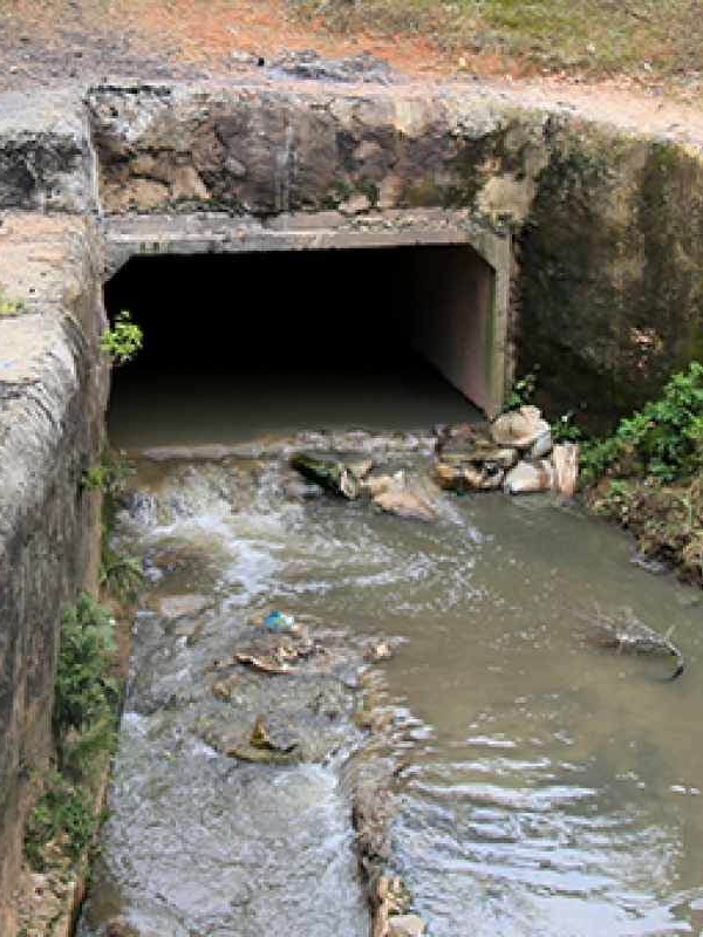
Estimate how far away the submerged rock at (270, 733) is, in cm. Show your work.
Endpoints: (251, 730), (299, 744)
Physical size ≈ 29.8 cm
Size in the image = sqrt((299 - 251)^2 + (744 - 730)^2) = 50 px
Focal length ≈ 980 px
Depth = focal length * physical size / size in the image = 980 * 29.8 / 50 = 584.1 cm
